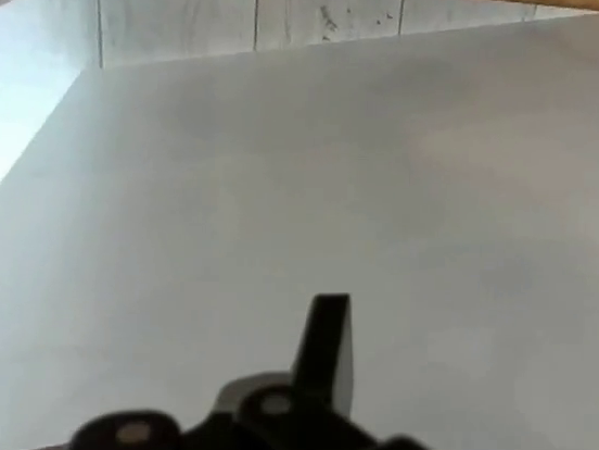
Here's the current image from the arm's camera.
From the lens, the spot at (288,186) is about 59.1 cm away.
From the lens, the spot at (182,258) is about 49.5 cm away.
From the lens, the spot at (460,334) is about 38.6 cm away.
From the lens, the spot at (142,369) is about 38.8 cm away.
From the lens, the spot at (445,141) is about 65.4 cm away.
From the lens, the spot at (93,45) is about 106.7 cm away.
